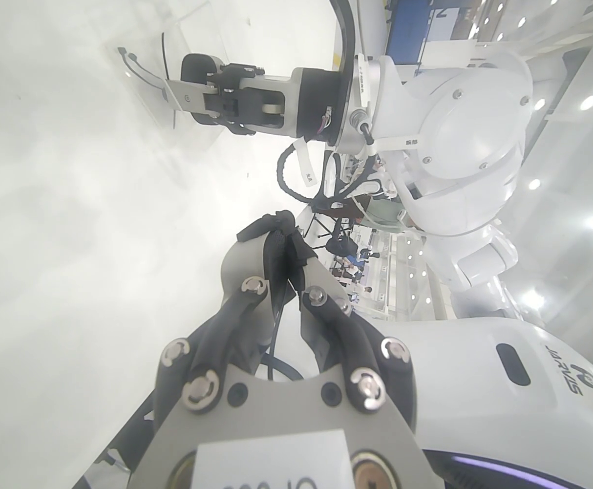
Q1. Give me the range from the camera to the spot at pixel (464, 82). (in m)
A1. 0.151 m or so.

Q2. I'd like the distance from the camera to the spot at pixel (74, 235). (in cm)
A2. The spot at pixel (74, 235) sits about 17.8 cm away.

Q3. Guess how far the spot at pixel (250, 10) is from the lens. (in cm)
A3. Looks like 29.7 cm.

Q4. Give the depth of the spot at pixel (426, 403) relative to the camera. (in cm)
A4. Depth: 35.4 cm.

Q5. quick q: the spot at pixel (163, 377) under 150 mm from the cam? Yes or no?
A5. yes

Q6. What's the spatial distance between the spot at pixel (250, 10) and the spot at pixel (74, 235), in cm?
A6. The distance is about 36.5 cm.

